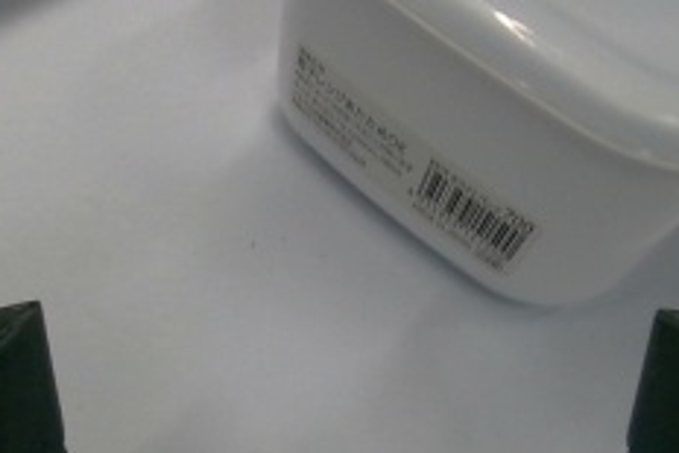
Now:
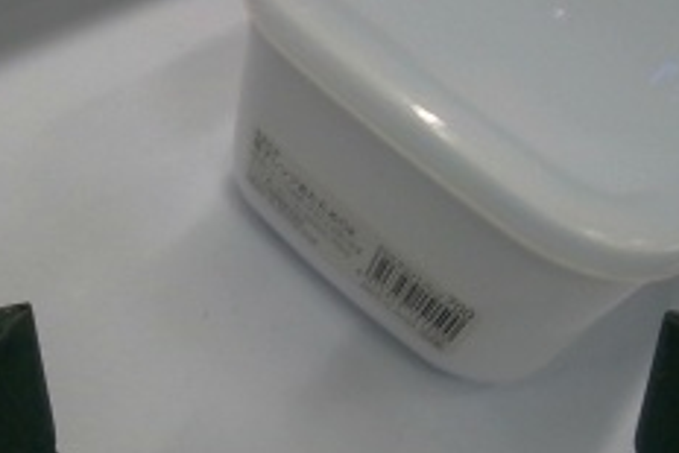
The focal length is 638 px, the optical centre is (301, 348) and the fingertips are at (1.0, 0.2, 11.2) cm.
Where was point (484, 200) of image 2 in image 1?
[546, 92]
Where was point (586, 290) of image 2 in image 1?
[669, 188]
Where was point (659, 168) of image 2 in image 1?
out of view
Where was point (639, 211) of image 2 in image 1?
out of view
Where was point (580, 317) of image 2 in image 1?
[657, 221]
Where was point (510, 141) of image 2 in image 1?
[576, 26]
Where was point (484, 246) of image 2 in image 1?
[546, 148]
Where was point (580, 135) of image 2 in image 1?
[658, 19]
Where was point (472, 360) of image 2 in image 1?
[533, 281]
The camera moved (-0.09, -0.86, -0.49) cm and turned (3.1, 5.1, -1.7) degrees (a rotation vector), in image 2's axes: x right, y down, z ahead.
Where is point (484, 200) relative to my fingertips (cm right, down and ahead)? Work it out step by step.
In image 1: (546, 92)
Lens distortion: small
Corrected for the turn = (546, 92) rotated by (-3.1, -5.1, 1.7) degrees = (485, 144)
Shift in y = 144 - 200 = -56 px
Pixels from centre = 144 - 348 = -204 px
Depth = (focal length * move down - pixels from centre * move ahead) / shift = (638 * (-0.86) - (-204) * (-0.49)) / (-56) = (-548.68 - 99.96) / (-56) = -648.64 / (-56) = 11.6 cm
Right of the camera = (x - centre x) * depth / focal length = (484 - 301) * 11.6 / 638 = 3.3 cm
Down from the camera = (y - centre y) * depth / focal length = (200 - 348) * 11.6 / 638 = -2.7 cm
From the fingertips = (right, down, depth) - fingertips = (3.3, -2.7, 11.6) - (1.0, 0.2, 11.2) = (2.3, -2.9, 0.4) cm
Between the fingers? no
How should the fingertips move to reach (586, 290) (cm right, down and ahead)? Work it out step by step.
In image 1: (669, 188)
Lens distortion: small
Corrected for the turn = (669, 188) rotated by (-3.1, -5.1, 1.7) degrees = (597, 240)
Shift in y = 240 - 290 = -50 px
Pixels from centre = 240 - 348 = -108 px
Depth = (focal length * move down - pixels from centre * move ahead) / shift = (638 * (-0.86) - (-108) * (-0.49)) / (-50) = (-548.68 - 52.92) / (-50) = -601.6 / (-50) = 12.0 cm
Right of the camera = (x - centre x) * depth / focal length = (586 - 301) * 12.0 / 638 = 5.4 cm
Down from the camera = (y - centre y) * depth / focal length = (290 - 348) * 12.0 / 638 = -1.1 cm
From the fingertips = (right, down, depth) - fingertips = (5.4, -1.1, 12.0) - (1.0, 0.2, 11.2) = (4.4, -1.3, 0.8) cm
Between the fingers? maybe
